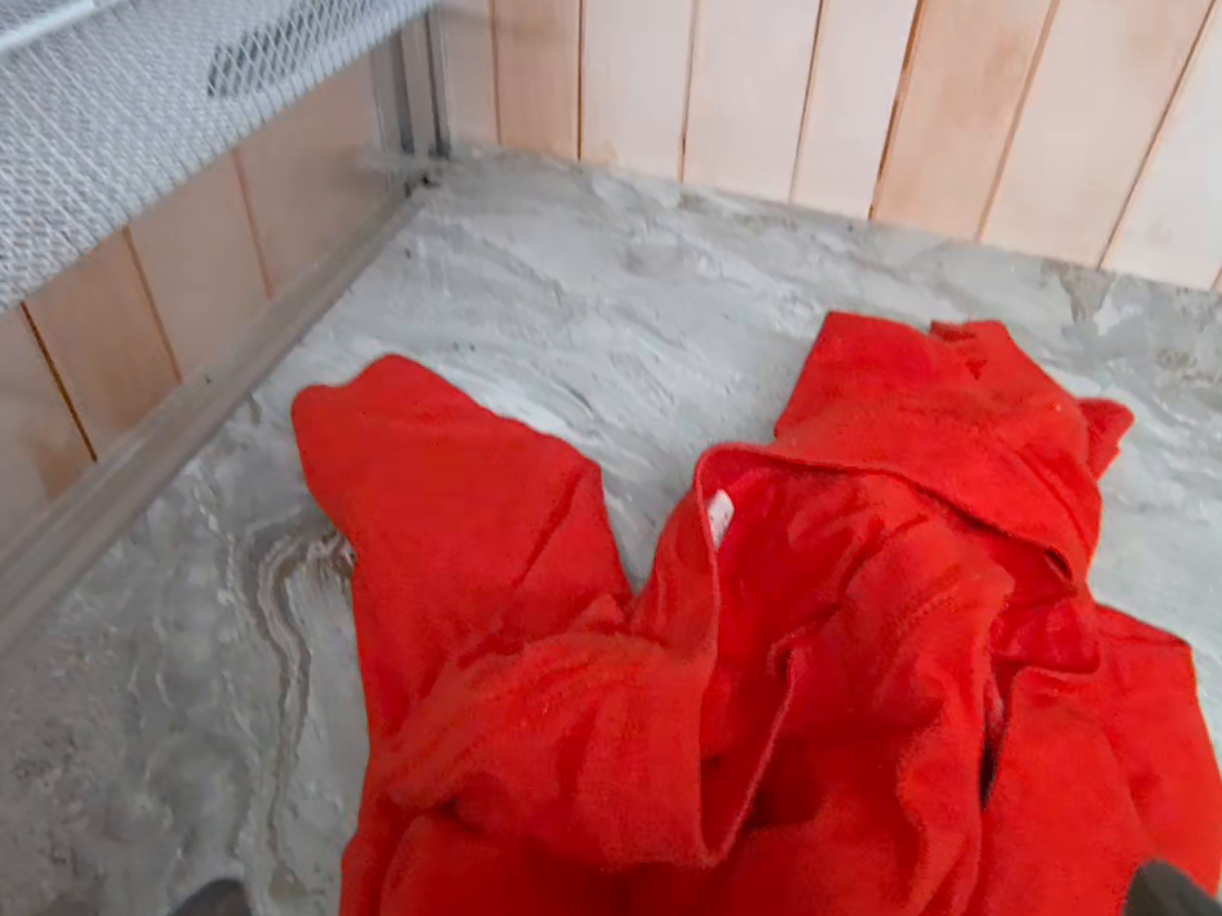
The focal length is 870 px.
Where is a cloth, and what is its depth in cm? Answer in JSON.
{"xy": [749, 737], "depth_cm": 23.7}
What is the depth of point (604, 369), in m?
0.39
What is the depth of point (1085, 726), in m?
0.23
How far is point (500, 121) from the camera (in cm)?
56.0
